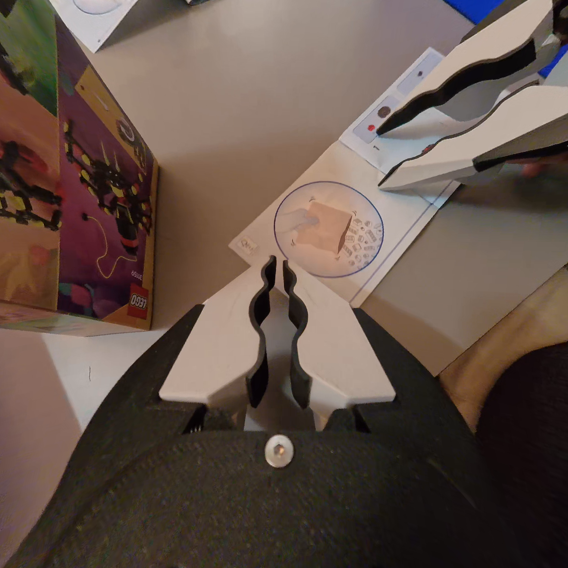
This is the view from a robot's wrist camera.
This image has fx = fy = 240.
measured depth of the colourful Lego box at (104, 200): 0.13 m
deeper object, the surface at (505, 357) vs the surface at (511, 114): the surface at (505, 357)
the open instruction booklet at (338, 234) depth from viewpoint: 0.19 m
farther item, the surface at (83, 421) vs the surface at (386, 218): the surface at (386, 218)
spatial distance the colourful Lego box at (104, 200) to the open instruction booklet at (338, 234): 0.15 m
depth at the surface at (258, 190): 0.20 m
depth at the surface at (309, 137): 0.22 m
